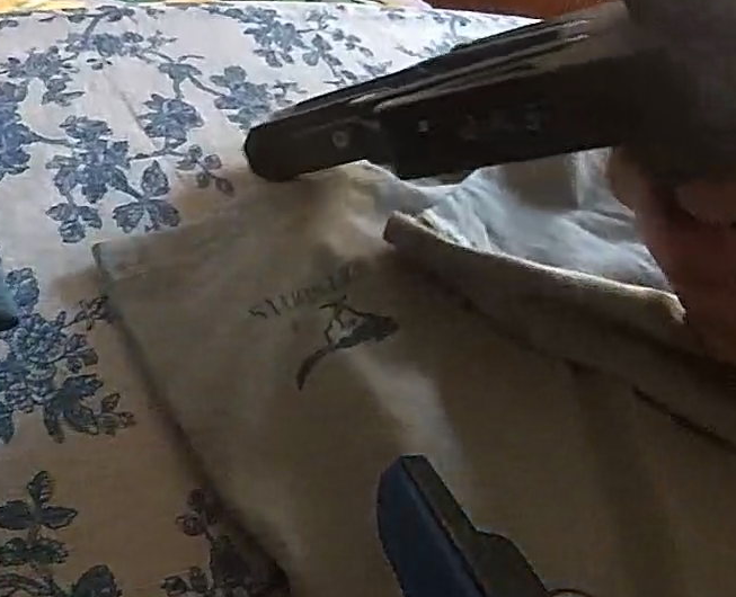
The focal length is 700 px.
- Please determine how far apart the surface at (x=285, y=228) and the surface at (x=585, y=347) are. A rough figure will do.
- roughly 101 mm
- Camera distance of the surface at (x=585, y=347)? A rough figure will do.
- roughly 212 mm
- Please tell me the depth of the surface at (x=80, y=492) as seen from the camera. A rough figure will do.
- roughly 143 mm
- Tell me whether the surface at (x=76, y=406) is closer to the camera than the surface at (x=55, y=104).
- yes
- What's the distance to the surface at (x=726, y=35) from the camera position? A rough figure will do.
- roughly 135 mm
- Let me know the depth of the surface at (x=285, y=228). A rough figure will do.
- roughly 209 mm
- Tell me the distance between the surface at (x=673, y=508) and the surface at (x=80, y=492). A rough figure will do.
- roughly 163 mm
